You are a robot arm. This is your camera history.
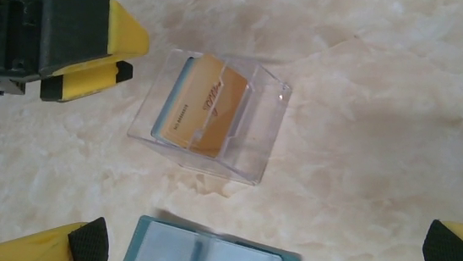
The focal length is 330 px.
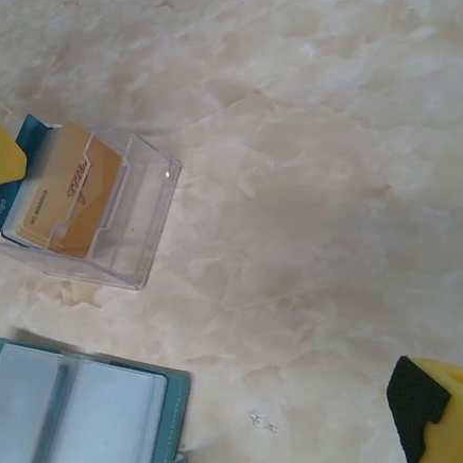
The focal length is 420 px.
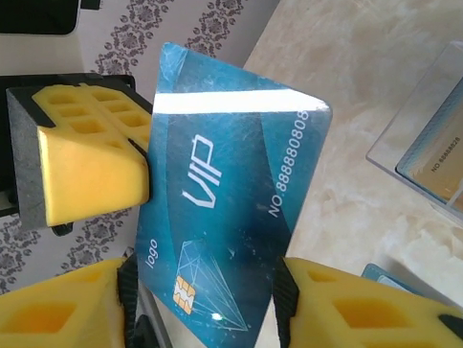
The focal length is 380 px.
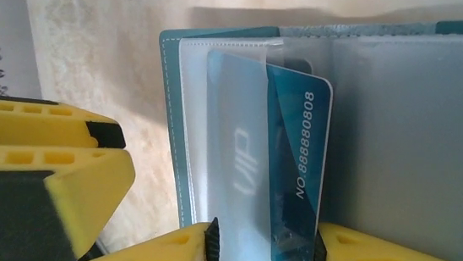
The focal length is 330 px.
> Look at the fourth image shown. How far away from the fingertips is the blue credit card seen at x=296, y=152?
27 millimeters
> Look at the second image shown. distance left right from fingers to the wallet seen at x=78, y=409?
left 68 millimeters
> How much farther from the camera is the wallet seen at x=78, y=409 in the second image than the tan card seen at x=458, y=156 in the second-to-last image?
38 millimeters
